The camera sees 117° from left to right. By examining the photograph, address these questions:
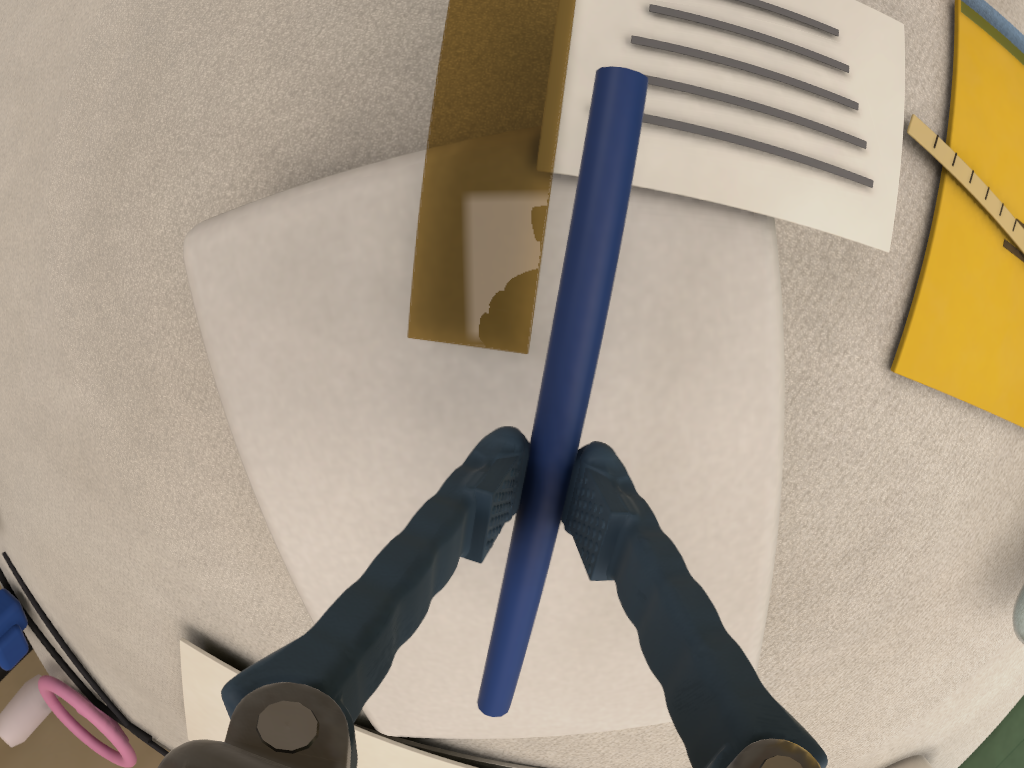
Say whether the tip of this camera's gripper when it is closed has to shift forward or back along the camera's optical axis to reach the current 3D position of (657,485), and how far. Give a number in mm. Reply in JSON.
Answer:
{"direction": "forward", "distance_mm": 75}

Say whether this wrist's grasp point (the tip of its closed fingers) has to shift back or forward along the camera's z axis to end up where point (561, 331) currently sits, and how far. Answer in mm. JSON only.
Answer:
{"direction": "back", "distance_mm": 28}

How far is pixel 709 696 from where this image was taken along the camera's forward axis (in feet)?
0.258

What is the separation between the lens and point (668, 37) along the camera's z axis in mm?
175

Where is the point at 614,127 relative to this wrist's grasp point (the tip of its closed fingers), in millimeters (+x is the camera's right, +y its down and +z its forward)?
(17, -104, -48)

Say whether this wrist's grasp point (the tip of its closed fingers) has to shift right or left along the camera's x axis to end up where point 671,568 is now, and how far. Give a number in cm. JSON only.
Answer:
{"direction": "right", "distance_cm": 2.7}

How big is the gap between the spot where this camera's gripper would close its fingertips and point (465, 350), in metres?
0.084

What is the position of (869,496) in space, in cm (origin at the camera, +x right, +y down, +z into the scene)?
(34.9, 11.0, 39.4)

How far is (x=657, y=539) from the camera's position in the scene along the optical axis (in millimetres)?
124

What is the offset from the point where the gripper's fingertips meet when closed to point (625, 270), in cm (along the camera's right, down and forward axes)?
(3.9, -8.3, 4.4)

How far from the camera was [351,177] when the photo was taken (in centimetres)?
21.7

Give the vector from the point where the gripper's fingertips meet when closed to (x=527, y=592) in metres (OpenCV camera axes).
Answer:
(-0.006, 0.044, -0.001)

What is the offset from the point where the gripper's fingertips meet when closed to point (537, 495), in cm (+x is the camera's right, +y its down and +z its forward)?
(-0.4, 0.4, -1.3)

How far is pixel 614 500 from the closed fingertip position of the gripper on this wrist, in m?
0.039

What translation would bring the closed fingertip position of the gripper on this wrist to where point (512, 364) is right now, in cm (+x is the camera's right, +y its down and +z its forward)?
(-1.2, -4.1, 6.1)

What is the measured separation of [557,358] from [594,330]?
0.045ft

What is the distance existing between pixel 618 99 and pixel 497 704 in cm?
23.9

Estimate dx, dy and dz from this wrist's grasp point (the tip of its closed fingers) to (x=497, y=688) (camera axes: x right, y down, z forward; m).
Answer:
(-0.018, 0.101, 0.017)

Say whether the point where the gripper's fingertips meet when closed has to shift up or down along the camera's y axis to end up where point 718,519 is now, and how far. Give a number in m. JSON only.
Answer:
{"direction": "down", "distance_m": 0.042}
